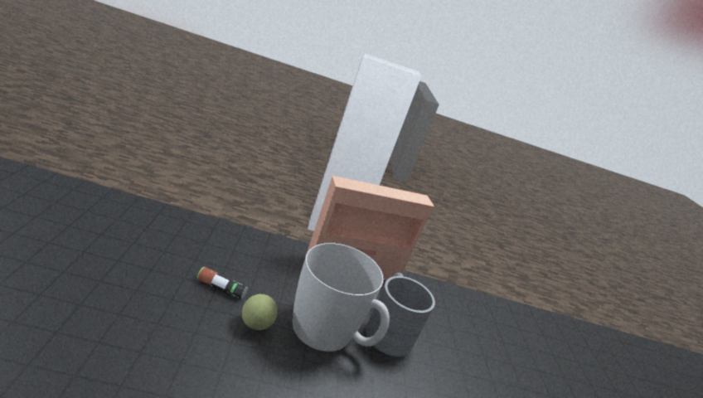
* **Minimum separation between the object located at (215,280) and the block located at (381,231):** 11.9 cm
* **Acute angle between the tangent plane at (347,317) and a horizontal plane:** 87°
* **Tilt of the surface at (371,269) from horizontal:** 89°
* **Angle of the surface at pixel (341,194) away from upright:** 0°
